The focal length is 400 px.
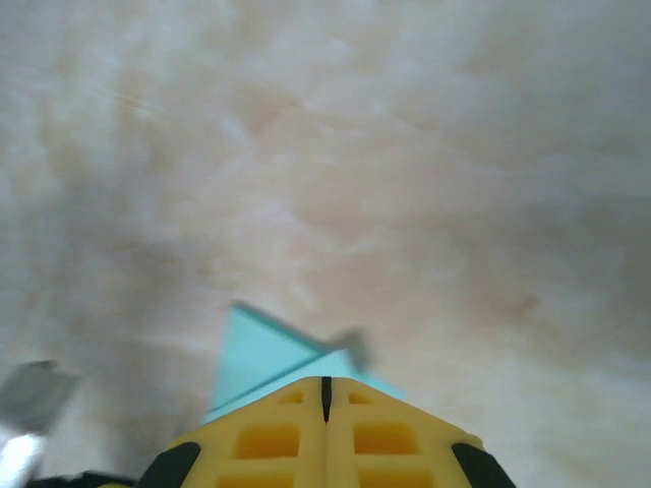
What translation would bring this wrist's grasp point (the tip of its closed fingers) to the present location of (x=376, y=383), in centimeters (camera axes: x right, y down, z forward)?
(1.9, 1.7, 6.2)

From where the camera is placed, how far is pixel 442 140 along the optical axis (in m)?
0.145

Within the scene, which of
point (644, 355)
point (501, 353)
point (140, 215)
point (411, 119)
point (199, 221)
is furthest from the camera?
point (140, 215)

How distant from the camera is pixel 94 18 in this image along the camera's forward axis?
0.998ft

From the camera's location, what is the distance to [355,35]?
0.168m

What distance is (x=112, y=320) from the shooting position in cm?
26.6

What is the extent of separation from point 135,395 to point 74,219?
0.487 feet

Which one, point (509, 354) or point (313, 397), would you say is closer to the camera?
point (313, 397)

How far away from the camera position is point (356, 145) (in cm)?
16.5

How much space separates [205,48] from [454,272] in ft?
0.611

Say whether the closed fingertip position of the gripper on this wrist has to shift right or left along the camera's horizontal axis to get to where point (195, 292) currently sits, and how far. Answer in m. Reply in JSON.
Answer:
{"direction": "left", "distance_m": 0.072}

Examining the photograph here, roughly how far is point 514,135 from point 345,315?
0.298 ft

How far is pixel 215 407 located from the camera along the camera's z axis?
0.673ft

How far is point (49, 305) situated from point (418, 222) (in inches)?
12.46

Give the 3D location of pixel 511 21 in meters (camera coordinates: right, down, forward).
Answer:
(0.063, -0.077, 0.134)

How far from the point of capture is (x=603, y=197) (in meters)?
0.117

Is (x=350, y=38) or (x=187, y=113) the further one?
(x=187, y=113)

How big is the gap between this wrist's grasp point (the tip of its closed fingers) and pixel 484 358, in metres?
0.066

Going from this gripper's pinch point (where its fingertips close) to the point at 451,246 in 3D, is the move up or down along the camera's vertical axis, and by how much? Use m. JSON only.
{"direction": "up", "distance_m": 0.036}

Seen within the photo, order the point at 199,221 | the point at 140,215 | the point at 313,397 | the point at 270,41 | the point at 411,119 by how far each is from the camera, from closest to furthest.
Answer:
the point at 313,397, the point at 411,119, the point at 270,41, the point at 199,221, the point at 140,215

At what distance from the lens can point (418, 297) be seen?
14.7 cm

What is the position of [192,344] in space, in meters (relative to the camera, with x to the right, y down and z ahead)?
(-0.073, 0.052, 0.218)

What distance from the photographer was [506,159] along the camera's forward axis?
13.3 centimetres

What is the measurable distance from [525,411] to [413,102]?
0.115 metres

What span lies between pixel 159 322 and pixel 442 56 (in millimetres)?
203

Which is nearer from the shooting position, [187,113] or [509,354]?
[509,354]

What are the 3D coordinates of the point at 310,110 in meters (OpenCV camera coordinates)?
(-0.007, -0.062, 0.180)
